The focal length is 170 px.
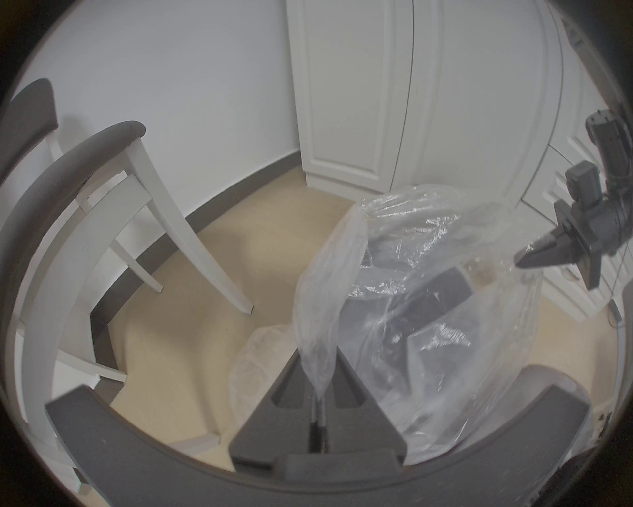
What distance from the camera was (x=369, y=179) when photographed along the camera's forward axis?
57.3cm

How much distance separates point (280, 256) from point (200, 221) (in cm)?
40.6

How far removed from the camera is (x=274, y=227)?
620mm

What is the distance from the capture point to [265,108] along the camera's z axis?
599 mm

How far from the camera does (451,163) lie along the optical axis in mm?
366

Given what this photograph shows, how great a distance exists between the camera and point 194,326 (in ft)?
1.27

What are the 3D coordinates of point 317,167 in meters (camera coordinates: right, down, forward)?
(0.010, -0.365, 0.668)

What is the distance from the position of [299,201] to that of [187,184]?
457mm

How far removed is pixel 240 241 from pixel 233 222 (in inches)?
5.22

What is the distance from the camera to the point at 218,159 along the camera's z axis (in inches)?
22.28

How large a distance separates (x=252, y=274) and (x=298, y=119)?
23.50 inches

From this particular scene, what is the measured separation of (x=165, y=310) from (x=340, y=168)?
2.591 ft

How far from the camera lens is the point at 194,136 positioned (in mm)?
442

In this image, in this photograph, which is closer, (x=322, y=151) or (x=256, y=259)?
(x=256, y=259)

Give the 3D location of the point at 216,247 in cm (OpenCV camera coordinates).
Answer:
(-36.7, -2.6, 57.4)

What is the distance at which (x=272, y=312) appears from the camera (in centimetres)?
41.4

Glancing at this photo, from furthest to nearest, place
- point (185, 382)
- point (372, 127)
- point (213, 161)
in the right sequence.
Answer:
point (213, 161) > point (372, 127) > point (185, 382)

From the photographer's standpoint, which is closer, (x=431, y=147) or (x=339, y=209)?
(x=431, y=147)

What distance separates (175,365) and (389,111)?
0.91 metres

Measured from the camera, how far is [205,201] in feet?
1.99

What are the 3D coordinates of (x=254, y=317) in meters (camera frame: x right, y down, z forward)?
(-0.157, 0.161, 0.407)

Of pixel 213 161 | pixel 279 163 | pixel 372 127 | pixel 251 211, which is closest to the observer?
pixel 372 127

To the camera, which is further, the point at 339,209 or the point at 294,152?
the point at 294,152
